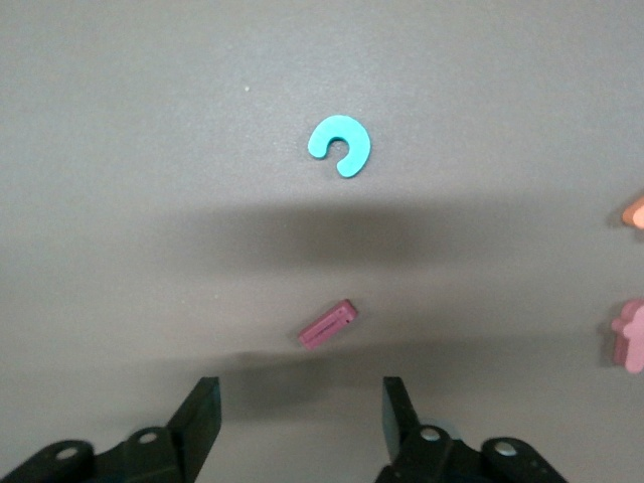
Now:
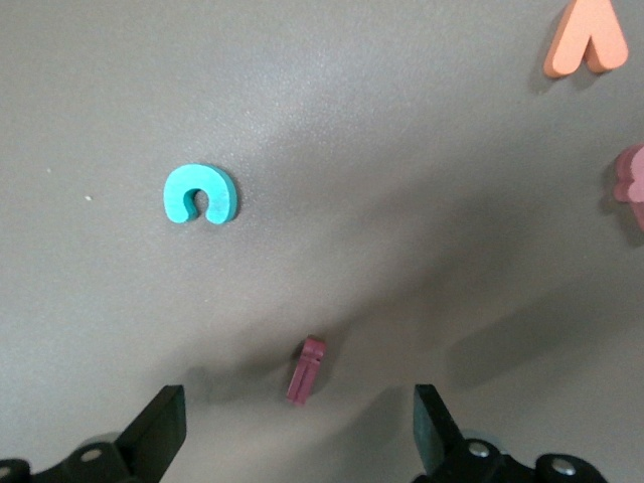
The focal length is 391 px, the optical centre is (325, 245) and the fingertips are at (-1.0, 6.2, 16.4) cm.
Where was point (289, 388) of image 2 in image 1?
[307, 331]
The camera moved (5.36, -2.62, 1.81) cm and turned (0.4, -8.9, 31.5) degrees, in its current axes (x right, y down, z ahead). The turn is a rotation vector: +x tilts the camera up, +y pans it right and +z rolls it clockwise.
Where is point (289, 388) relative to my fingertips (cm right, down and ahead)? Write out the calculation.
Match in image 1: (307, 331)
Lens distortion: small
Corrected for the turn = (307, 331) rotated by (-0.4, 8.9, -31.5) degrees = (414, 315)
Disparity in x = 414 − 289 = 125 px
Pixels from centre = 414 − 325 = 89 px
Depth = (focal length × move right − pixels from centre × move ahead) / disparity = (391 × 5.36 − 89 × 1.81) / 125 = (2095.76 − 161.09) / 125 = 1934.67 / 125 = 15.5 cm
Right of the camera = (x − centre x) × depth / focal length = (289 − 325) × 15.5 / 391 = -1.4 cm
Down from the camera = (y − centre y) × depth / focal length = (388 − 245) × 15.5 / 391 = 5.7 cm
Offset = (right, down, depth) − fingertips = (-1.4, 5.7, 15.5) − (-1.0, 6.2, 16.4) = (-0.4, -0.5, -0.9) cm
Is that point where the fingertips would close? yes
